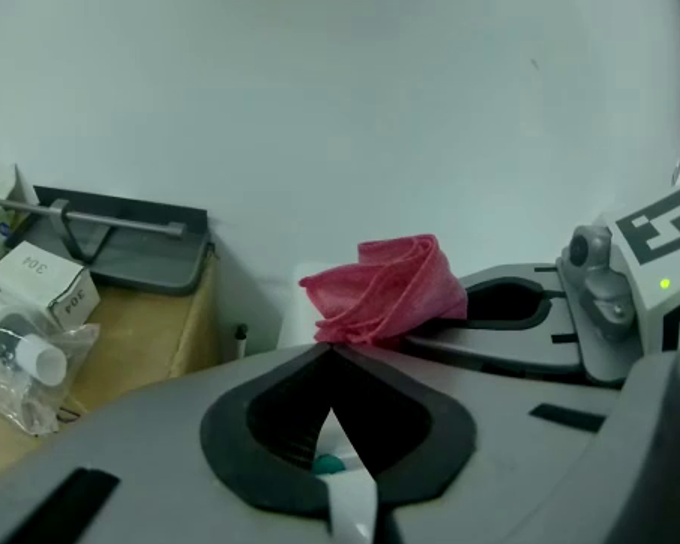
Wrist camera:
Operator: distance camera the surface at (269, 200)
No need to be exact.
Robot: The surface at (269, 200) sits about 27 centimeters away.
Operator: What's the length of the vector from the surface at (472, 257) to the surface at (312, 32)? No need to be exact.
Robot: Looks like 45 centimeters.
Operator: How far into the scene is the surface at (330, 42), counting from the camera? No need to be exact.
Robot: Estimated at 16 centimeters.
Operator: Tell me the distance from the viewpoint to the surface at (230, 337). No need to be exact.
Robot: Roughly 43 centimeters.
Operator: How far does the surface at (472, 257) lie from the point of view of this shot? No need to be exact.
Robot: About 42 centimeters from the camera.
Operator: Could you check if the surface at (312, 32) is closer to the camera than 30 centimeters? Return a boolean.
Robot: True
